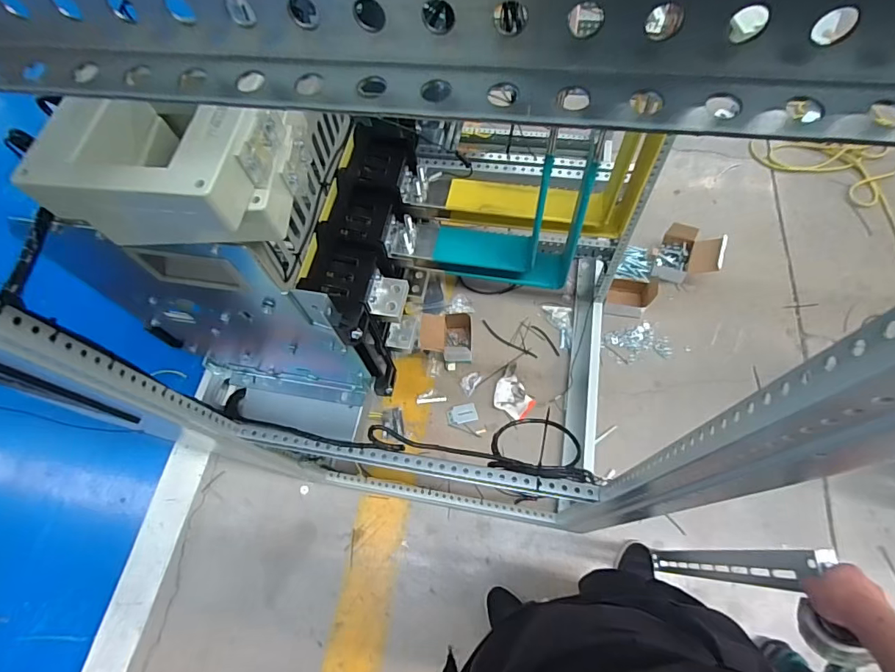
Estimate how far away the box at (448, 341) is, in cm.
143.0
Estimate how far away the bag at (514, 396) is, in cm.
139.4
